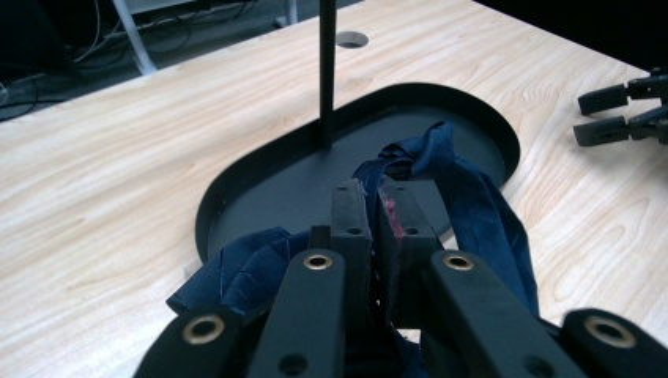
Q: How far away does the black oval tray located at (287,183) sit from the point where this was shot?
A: 30.2 cm
